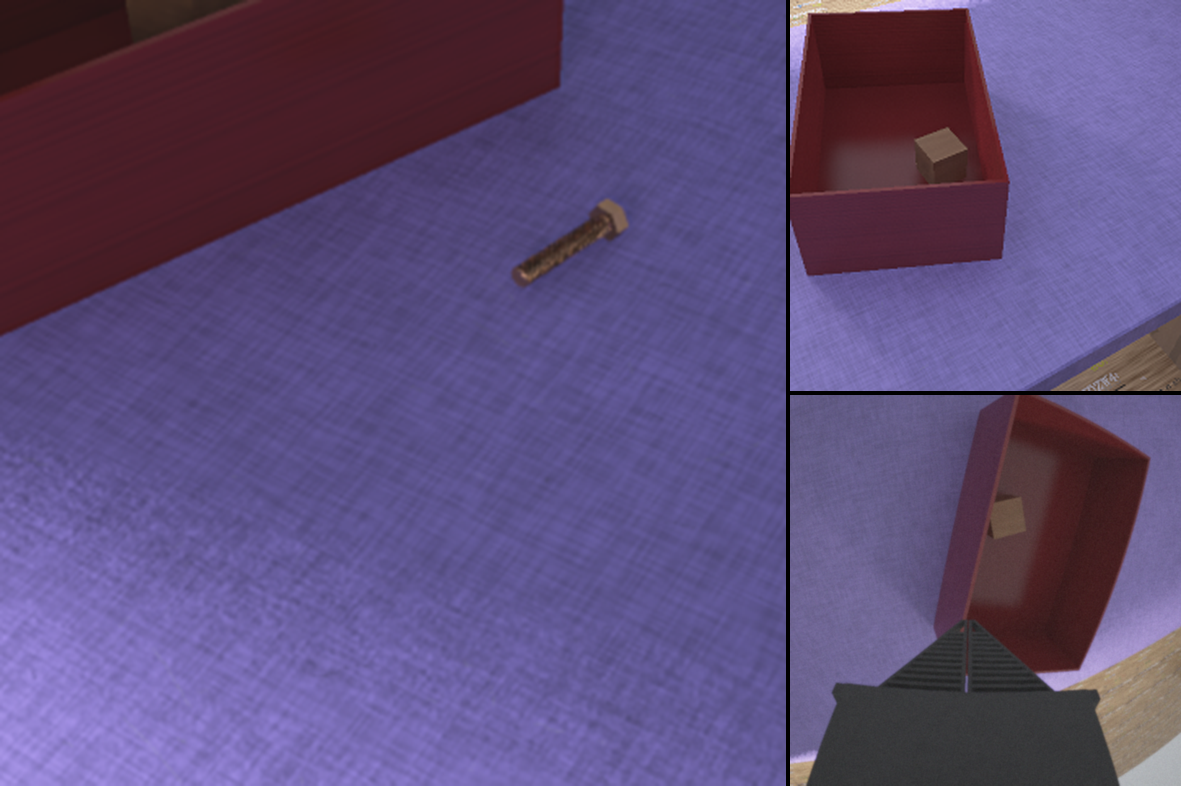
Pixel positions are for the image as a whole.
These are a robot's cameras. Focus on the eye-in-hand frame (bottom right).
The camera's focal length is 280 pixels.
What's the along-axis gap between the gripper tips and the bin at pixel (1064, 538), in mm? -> approx. 189 millimetres
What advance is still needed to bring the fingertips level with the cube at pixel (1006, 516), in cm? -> approx. 13.5 centimetres
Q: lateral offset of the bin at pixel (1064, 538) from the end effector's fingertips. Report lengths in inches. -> 4.4 inches to the right
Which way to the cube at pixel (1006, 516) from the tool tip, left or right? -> right
